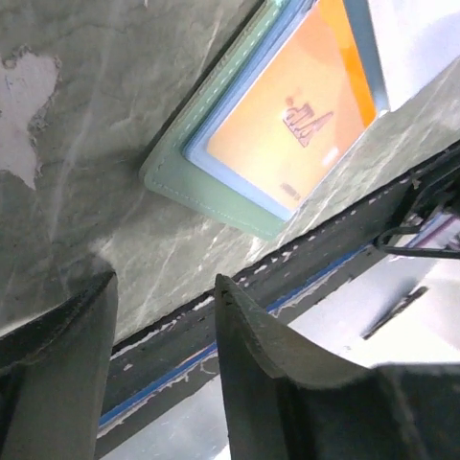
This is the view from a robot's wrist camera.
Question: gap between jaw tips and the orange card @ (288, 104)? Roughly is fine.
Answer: 7 centimeters

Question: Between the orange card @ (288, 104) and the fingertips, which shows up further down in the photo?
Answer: the fingertips

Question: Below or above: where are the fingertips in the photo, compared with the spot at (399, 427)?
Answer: above

